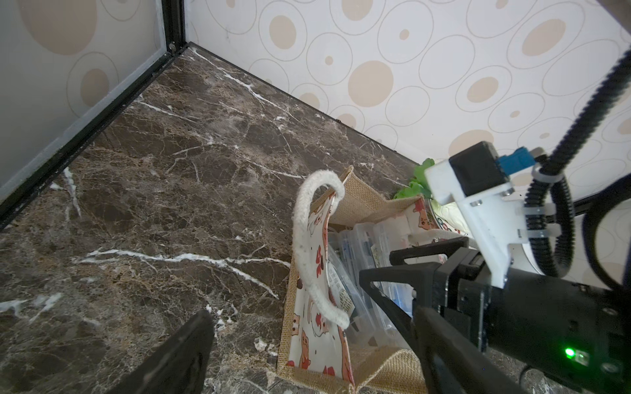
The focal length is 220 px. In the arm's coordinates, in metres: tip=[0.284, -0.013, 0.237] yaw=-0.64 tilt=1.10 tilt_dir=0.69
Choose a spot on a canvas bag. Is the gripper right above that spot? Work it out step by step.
Canvas bag: pixel (345, 368)
Spot straight below the gripper: (233, 341)
Error right in the image ≈ 0.072 m
Error up in the image ≈ -0.021 m
Image right, in the arm's axes = (cos(yaw), sin(yaw)) = (cos(-0.64), sin(-0.64)) = (0.802, -0.597)
Image up, in the arm's axes = (-sin(yaw), cos(yaw)) = (0.597, 0.802)
Move = error right × image right + error up × image up = 0.072 × (0.802, -0.597) + (-0.021) × (0.597, 0.802) = (0.045, -0.060) m
New position = tip + move = (0.284, -0.013) + (0.045, -0.060) = (0.329, -0.073) m
Distance to move = √(0.045² + (-0.060)²) = 0.075 m
Lined up (within 0.02 m)? 0.075 ≥ 0.02, so no
